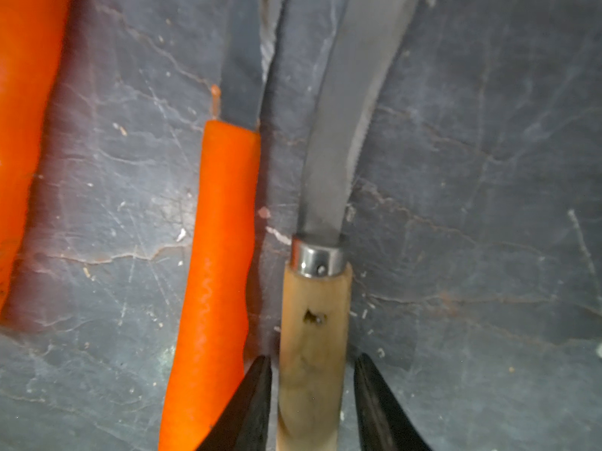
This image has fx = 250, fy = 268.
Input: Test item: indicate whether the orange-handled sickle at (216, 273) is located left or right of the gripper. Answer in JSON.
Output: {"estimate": "left"}
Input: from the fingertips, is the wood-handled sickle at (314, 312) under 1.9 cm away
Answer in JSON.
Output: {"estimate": false}
